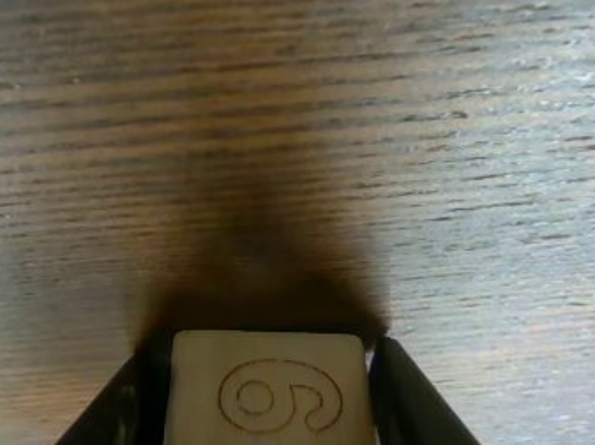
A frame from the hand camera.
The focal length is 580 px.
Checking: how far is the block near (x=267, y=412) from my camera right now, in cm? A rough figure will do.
8 centimeters

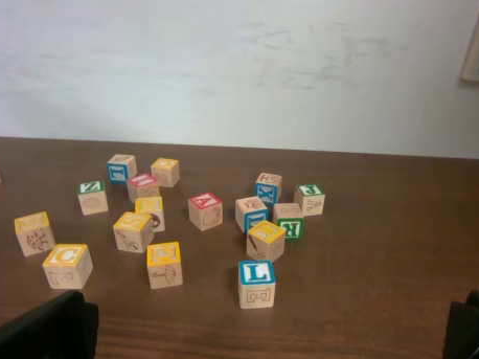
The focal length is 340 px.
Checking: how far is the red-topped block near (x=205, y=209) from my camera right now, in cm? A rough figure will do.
40 centimeters

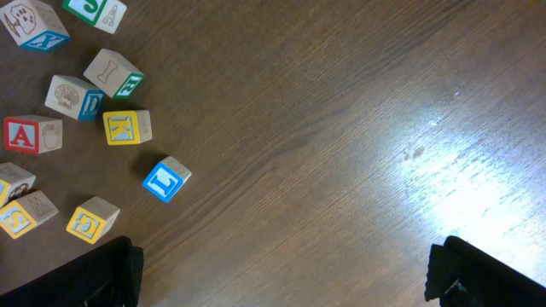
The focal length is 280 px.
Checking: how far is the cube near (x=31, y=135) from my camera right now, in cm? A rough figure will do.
25 centimeters

